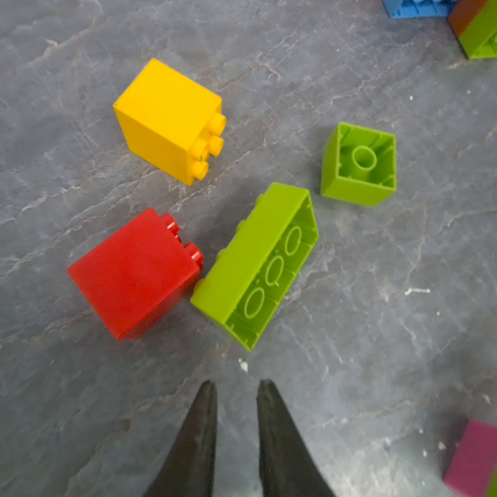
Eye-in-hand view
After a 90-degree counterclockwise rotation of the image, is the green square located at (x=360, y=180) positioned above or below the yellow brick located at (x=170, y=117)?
Above.

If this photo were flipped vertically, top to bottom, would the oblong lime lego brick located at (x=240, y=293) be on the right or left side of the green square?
Left.

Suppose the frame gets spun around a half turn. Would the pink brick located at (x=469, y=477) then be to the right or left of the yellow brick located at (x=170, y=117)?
Left.

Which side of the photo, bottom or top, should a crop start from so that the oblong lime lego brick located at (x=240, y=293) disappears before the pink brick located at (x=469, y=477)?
Top.

